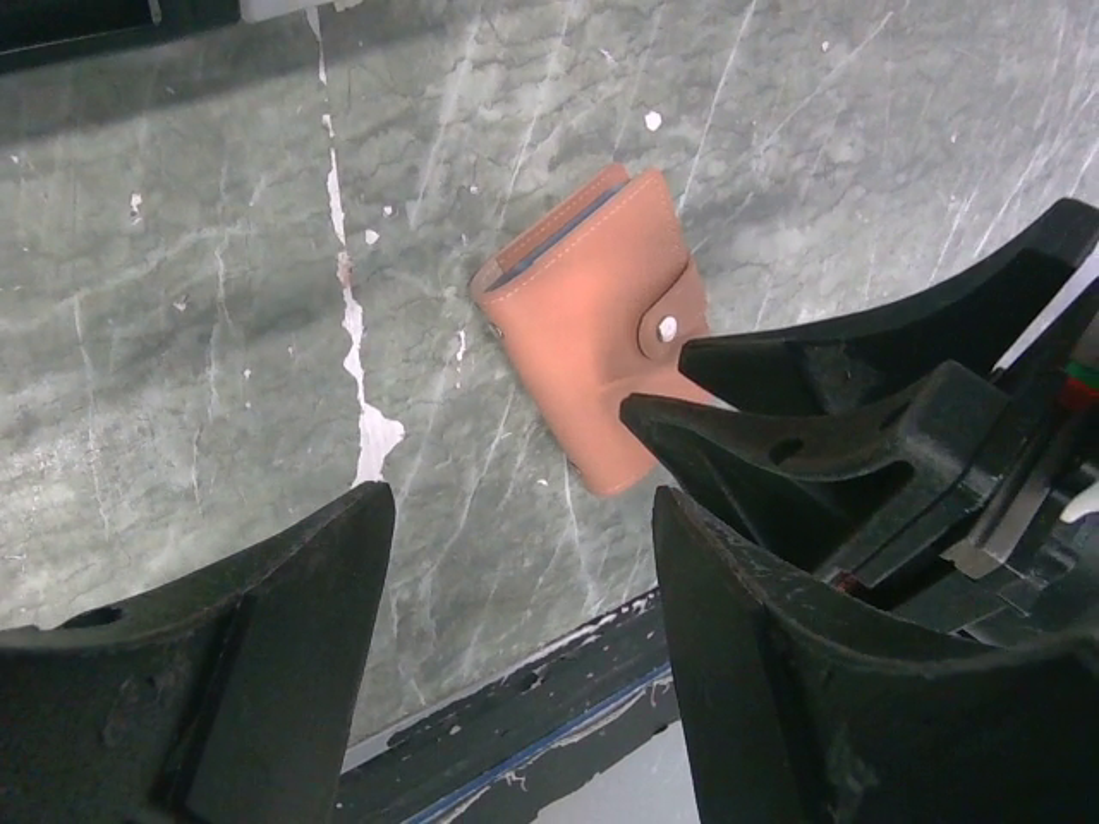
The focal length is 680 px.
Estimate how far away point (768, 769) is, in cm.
8.0
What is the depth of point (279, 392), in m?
0.195
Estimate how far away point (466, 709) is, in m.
0.296
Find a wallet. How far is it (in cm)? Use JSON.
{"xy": [593, 301], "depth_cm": 22.5}
